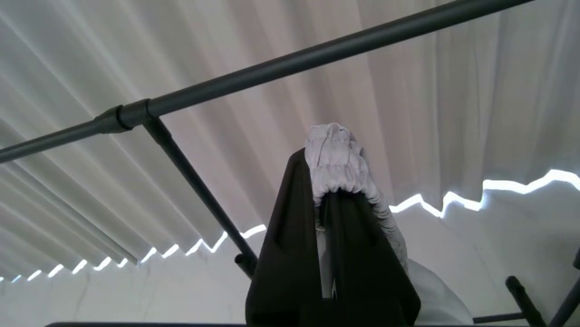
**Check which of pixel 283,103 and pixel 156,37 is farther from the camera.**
Pixel 283,103

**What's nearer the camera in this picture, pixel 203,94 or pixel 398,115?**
Pixel 203,94

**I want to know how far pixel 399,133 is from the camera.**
116.9 cm

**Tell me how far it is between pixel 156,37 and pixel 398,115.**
88.9 cm

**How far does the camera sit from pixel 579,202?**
122.5 cm

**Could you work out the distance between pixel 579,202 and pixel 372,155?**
88.1 cm

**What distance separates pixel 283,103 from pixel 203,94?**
76.4 cm

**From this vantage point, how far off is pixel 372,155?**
124.3 cm

